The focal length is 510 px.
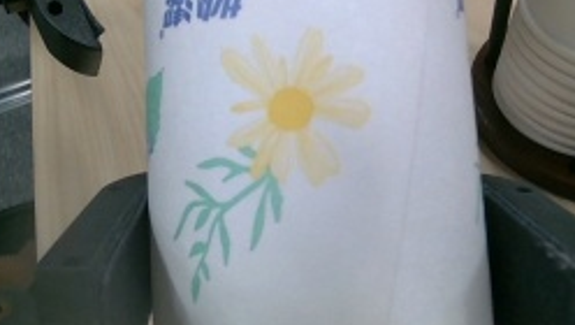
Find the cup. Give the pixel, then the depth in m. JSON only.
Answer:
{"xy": [311, 131], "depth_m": 0.058}

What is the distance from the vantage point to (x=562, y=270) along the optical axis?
0.211 feet

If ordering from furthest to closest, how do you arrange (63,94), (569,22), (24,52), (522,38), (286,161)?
(24,52) → (63,94) → (522,38) → (569,22) → (286,161)

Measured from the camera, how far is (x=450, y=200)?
62 millimetres

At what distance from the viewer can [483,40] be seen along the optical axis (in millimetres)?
260

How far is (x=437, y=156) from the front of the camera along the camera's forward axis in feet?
0.202

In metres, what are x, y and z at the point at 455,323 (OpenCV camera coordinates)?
(0.021, 0.020, 0.062)

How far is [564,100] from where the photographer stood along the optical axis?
0.598ft

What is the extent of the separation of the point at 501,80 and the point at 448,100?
0.164 meters

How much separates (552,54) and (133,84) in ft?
0.642

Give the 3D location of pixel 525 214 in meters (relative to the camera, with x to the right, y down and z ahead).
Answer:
(0.035, 0.008, 0.075)

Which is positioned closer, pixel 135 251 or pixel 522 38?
pixel 135 251

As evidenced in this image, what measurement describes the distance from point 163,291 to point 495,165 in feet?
0.592

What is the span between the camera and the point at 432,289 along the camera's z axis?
60 mm

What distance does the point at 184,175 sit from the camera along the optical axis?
0.062 meters

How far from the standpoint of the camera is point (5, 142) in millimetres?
1150

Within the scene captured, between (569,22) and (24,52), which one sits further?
(24,52)

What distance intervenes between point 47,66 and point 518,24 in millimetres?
242
